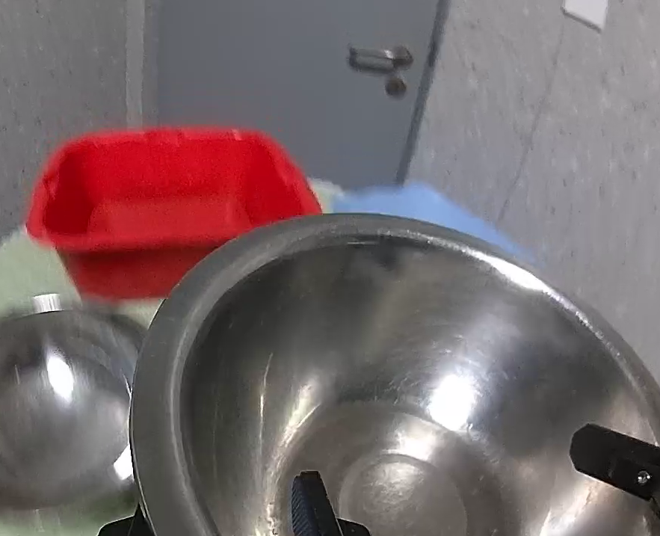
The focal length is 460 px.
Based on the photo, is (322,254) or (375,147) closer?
(322,254)

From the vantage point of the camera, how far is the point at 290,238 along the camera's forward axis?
0.547ft

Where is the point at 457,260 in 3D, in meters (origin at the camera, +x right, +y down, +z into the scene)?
(0.058, -0.005, 0.204)

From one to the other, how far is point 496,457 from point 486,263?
0.297ft

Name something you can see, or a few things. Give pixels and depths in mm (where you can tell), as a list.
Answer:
- big bowl (418, 427): 202 mm
- red bin (156, 211)

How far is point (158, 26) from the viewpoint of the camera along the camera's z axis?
55.56 inches

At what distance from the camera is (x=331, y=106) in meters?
1.257

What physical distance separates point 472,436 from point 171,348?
15.4 centimetres

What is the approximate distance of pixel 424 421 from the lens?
20.5 centimetres

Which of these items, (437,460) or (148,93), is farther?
(148,93)

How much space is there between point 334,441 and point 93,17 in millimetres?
1503

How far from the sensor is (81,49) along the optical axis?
118.9 cm

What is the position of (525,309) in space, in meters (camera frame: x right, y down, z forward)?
(0.096, 0.016, 0.210)

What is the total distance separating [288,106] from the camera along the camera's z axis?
4.346 ft

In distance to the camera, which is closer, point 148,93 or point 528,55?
point 528,55

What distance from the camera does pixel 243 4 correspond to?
1244 mm

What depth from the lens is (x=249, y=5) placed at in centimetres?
123.8

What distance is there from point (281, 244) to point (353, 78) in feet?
3.771
